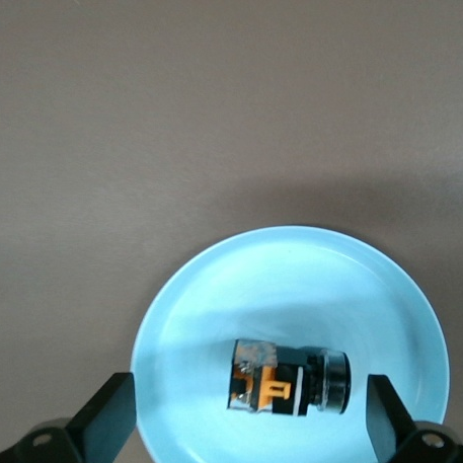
Query: Measure the sideways offset of the light blue plate at pixel [287, 286] from the jaws. (Unit: m) Leave out the unit. Positive means right.
Result: +0.017
Query: Identify whether the end effector should move up or down in the wrist image to point at the light blue plate at pixel [287, 286].
Result: up
Query: Along the approach vector, what's the offset from the TCP to the light blue plate at pixel [287, 286]? (Unit: m) Leave out the unit.
Result: 0.077
